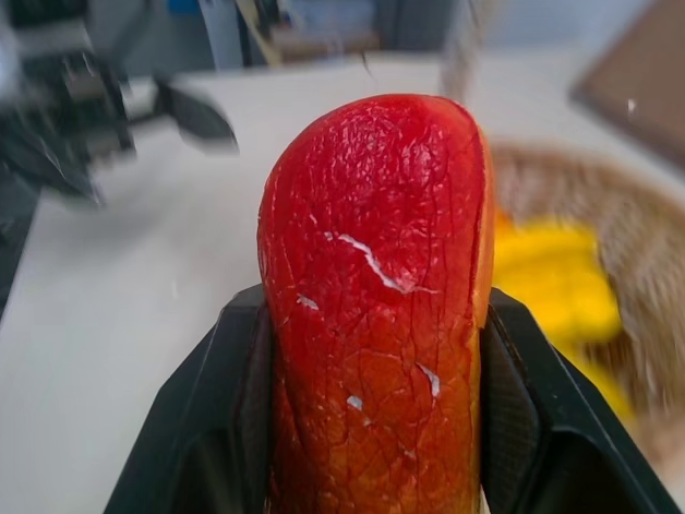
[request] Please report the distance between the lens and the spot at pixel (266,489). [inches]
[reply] roughly 2.8 inches
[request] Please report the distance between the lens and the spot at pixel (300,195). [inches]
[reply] roughly 3.0 inches
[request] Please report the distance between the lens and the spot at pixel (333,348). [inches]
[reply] roughly 2.6 inches
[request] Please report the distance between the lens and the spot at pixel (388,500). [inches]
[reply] roughly 2.5 inches
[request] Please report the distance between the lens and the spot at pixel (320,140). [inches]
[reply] roughly 3.1 inches
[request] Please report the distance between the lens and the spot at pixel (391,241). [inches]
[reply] roughly 2.7 inches
